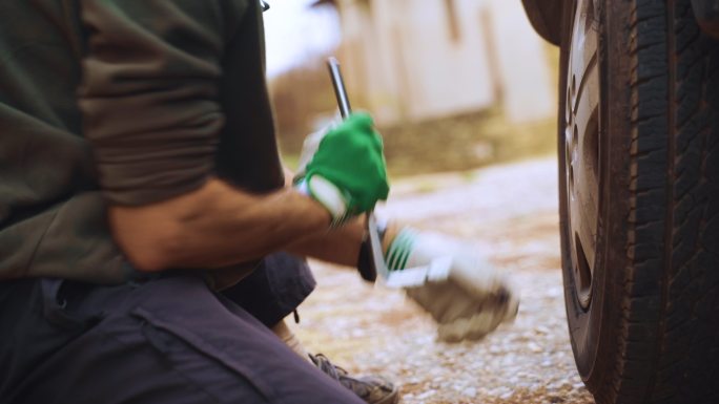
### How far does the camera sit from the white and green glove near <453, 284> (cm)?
181.4 centimetres

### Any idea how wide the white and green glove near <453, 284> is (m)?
0.097 metres

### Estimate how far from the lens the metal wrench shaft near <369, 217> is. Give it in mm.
1858 millimetres

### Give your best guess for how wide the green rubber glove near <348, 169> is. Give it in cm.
9.1 centimetres

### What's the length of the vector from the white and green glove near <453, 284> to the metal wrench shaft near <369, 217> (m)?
0.138 metres

